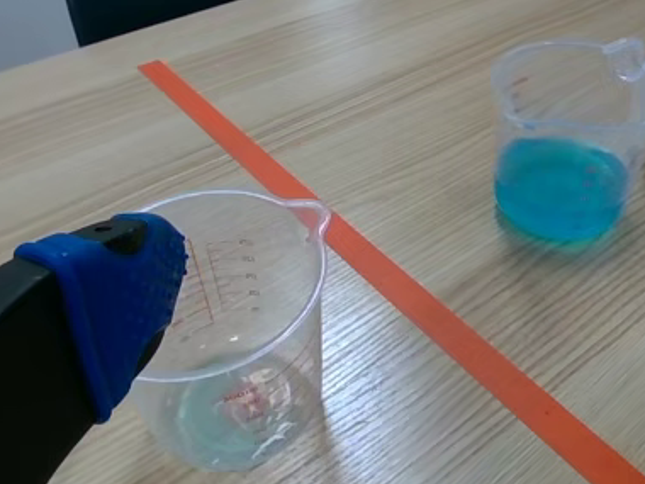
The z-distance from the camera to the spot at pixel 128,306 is 102 mm.
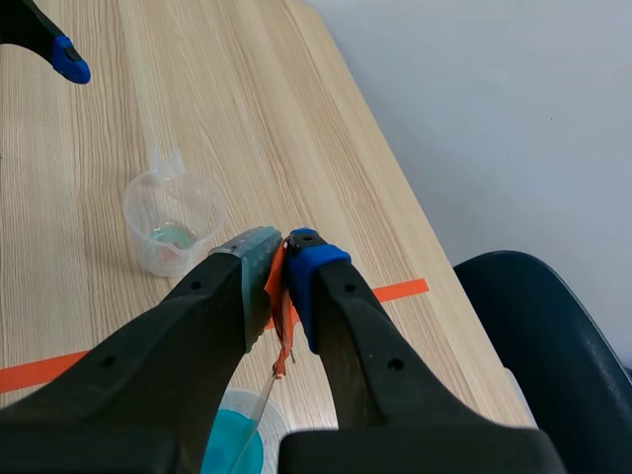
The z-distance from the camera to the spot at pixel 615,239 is 1112 mm.
